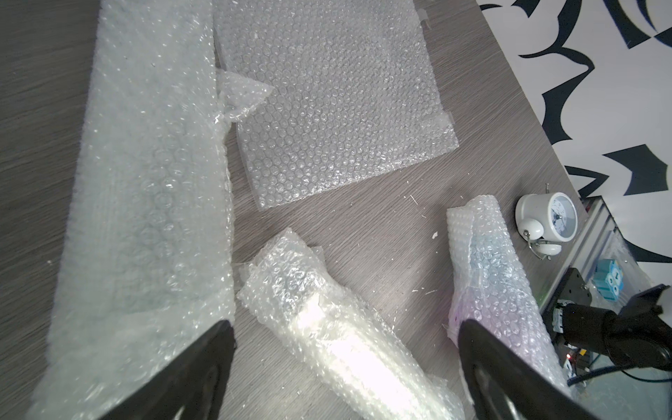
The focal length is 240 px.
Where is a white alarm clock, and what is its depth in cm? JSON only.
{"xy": [547, 221], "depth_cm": 36.2}
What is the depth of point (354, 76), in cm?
32.2
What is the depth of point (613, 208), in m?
0.525
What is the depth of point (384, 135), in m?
0.324
